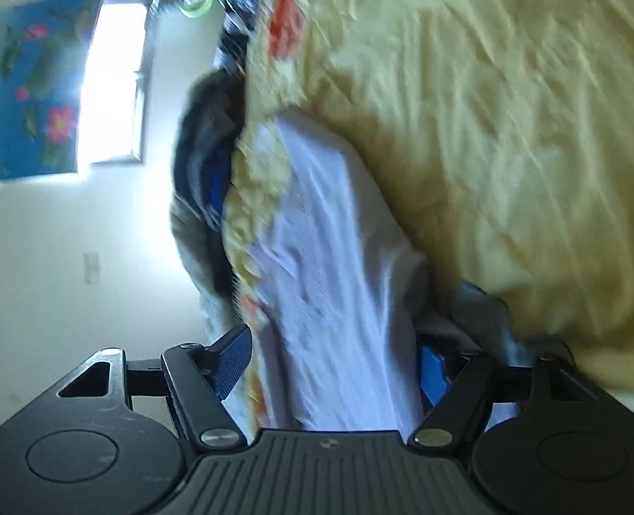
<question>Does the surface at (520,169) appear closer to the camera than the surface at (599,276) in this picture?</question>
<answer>no</answer>
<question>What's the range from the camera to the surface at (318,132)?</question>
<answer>About 0.217 metres.</answer>
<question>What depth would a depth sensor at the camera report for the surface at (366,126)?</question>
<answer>It's 0.194 metres away.</answer>
